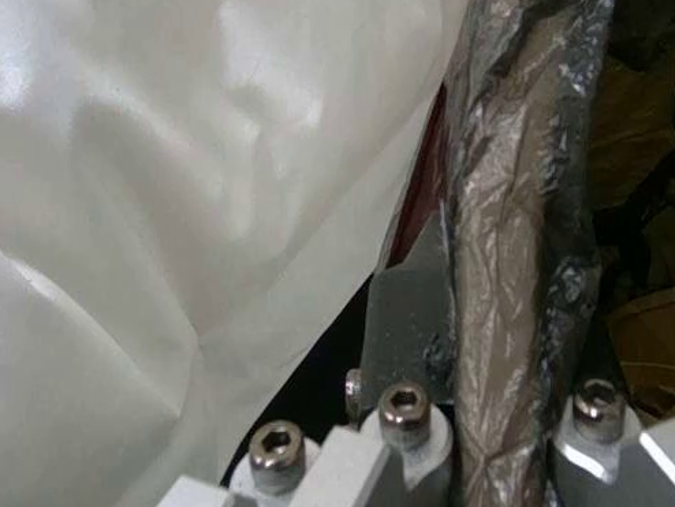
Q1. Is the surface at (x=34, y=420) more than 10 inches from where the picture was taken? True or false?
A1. false

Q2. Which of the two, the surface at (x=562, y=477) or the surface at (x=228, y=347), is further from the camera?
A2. the surface at (x=228, y=347)

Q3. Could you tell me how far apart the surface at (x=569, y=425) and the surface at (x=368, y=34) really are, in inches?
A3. 8.1 inches

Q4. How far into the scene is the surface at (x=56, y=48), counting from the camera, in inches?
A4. 7.4 inches

